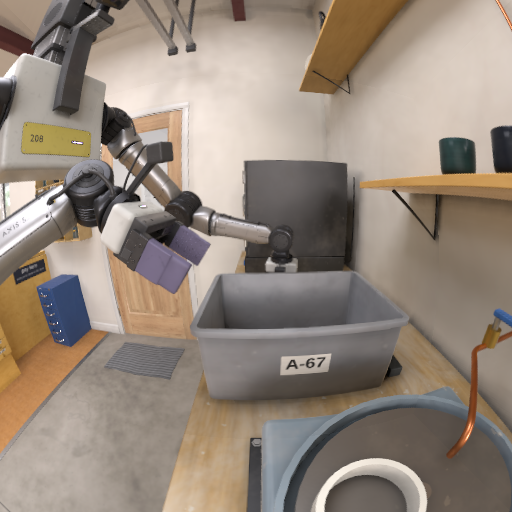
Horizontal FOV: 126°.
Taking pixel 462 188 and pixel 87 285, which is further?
pixel 87 285

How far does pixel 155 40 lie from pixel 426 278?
258.0cm

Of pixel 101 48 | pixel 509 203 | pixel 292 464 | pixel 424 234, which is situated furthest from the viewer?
pixel 101 48

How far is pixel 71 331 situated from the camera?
5.552 feet

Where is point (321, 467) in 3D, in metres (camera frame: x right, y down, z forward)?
(0.068, 0.221, 0.165)

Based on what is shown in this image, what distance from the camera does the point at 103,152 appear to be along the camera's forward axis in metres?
1.594

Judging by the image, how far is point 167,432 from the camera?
3.345ft

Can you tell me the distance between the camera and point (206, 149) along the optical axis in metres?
1.600

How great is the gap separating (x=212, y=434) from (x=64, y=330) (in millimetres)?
2190

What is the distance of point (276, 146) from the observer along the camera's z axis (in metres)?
1.588

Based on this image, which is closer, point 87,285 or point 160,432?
point 160,432

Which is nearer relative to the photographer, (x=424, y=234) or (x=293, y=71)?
(x=424, y=234)

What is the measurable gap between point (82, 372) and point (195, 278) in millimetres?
1306

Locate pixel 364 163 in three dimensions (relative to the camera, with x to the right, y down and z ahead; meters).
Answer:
(0.526, -0.448, 0.984)

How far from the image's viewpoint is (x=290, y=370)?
0.383 m

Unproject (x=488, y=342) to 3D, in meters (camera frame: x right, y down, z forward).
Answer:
(0.333, 0.124, 0.197)

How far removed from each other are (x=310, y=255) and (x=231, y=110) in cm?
125.5

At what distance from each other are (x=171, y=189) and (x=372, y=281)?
0.907 m

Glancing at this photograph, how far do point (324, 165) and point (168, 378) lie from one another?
1714mm

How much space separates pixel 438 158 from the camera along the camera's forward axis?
0.476 meters

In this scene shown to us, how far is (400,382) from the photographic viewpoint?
1.322ft

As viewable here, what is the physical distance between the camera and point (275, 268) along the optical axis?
2.243ft

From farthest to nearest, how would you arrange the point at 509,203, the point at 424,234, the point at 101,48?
the point at 101,48, the point at 424,234, the point at 509,203
